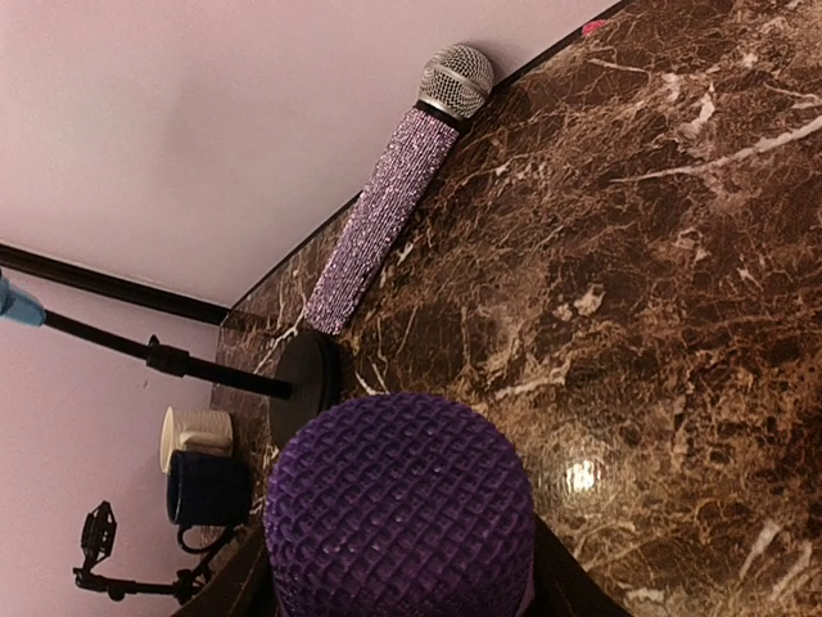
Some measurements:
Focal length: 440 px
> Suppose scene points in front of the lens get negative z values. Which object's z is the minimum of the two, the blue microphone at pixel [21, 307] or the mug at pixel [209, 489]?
the mug
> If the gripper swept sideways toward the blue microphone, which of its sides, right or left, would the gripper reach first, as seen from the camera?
right
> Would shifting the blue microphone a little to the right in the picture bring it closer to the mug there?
yes
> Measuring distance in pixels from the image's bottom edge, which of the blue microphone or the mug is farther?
the blue microphone
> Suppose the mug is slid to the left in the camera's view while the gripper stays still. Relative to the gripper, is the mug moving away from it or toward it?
away from it
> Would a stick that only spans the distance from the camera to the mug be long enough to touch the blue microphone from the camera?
yes
